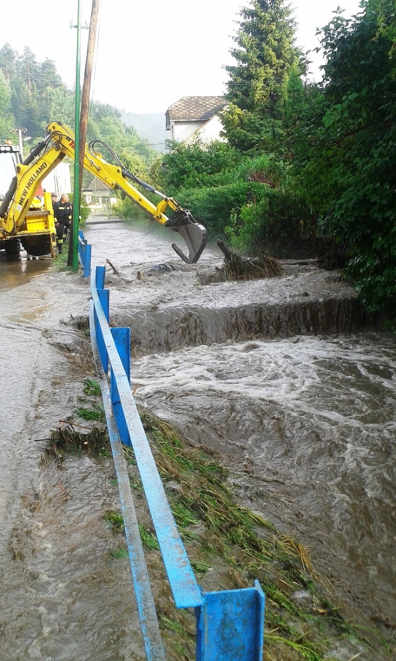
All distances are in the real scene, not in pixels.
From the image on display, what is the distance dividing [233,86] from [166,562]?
34.6m

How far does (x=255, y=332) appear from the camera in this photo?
10.4 metres

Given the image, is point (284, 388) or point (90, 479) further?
point (284, 388)

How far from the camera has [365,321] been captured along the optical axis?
1088 cm

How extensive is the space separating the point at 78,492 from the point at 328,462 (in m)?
3.07

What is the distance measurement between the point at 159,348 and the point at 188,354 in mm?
608

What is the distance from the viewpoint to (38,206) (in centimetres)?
1764

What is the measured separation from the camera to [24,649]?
229 centimetres

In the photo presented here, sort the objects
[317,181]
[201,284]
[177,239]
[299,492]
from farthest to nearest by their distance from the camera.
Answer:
[177,239] → [201,284] → [317,181] → [299,492]

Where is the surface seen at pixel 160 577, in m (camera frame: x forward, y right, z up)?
(2.73, -0.18, -1.19)

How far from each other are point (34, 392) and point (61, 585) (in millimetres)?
3158

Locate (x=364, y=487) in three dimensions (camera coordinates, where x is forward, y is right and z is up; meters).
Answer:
(5.34, 1.58, -1.48)

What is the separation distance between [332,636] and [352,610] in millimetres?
618

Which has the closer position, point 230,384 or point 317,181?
point 230,384

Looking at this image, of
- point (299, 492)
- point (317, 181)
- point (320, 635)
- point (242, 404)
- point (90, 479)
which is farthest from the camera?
point (317, 181)

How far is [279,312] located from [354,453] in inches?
185

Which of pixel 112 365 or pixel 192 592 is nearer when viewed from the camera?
pixel 192 592

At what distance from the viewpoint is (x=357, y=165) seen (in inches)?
323

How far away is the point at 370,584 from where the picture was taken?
396 centimetres

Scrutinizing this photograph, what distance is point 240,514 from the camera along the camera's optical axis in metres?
4.03

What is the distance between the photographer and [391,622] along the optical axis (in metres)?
3.54

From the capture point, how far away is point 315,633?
289 cm

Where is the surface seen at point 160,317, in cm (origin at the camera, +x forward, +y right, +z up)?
(987, -65, 22)
